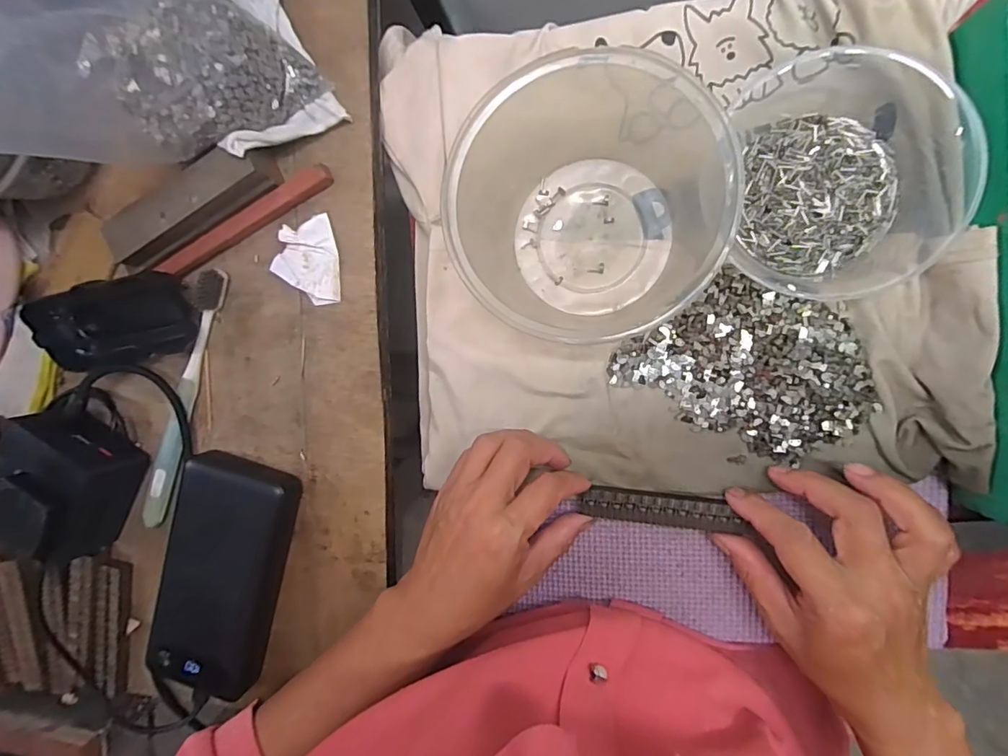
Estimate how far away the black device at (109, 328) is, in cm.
33.2
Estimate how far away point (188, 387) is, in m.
0.333
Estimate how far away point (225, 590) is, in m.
0.325
